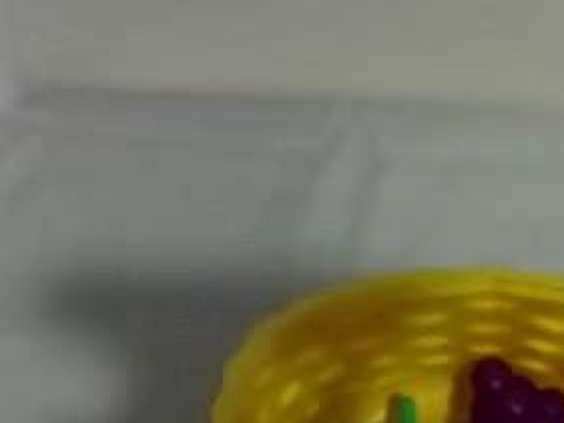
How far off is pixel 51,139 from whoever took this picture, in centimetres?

48

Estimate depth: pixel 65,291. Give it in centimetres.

44

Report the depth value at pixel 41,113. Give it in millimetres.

487

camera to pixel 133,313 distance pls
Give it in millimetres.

420

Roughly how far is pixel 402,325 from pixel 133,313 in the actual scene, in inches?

7

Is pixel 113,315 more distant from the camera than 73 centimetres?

No.

